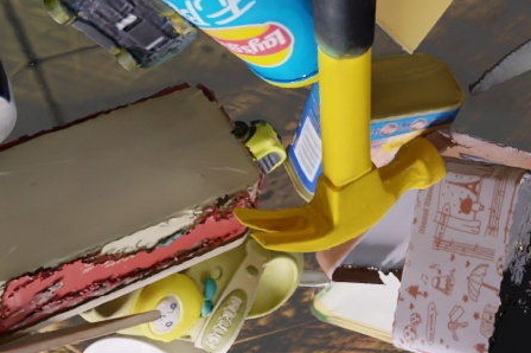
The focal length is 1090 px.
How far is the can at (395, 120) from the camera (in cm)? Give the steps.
Edge pixels: (286, 167), (462, 87)
True span: about 12.6 cm
Span in the image = sqrt((462 - 286)^2 + (167 - 87)^2) = 193 px
Depth = focal length * true span / span in the image = 1090 * 12.6 / 193 = 71.2 cm
